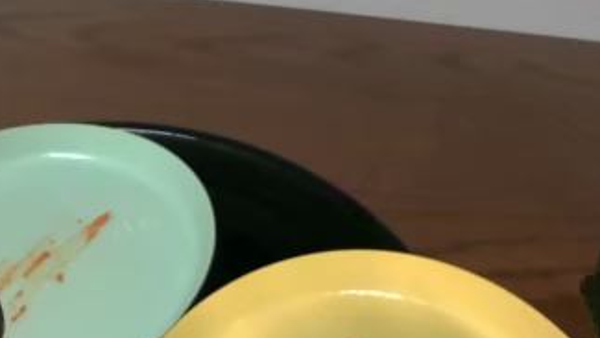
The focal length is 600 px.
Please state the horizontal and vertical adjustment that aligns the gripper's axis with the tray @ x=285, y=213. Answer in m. 0.003 m to the right, 0.140 m down
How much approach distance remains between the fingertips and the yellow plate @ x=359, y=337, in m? around 0.127 m
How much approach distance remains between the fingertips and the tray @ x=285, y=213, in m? around 0.215 m
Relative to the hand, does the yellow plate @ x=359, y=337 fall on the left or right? right
